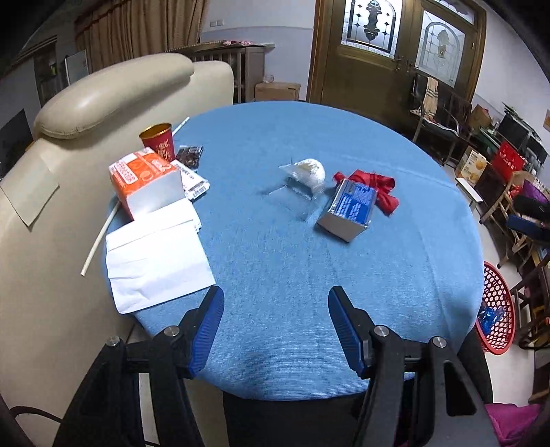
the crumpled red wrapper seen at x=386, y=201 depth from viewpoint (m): 0.317
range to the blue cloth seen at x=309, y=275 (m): 0.247
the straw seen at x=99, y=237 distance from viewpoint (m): 0.256
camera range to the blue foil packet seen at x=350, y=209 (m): 0.265
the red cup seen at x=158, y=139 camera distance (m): 0.324
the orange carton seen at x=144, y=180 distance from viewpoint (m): 0.234
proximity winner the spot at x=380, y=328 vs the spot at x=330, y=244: spot at x=380, y=328
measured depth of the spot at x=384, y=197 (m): 0.319
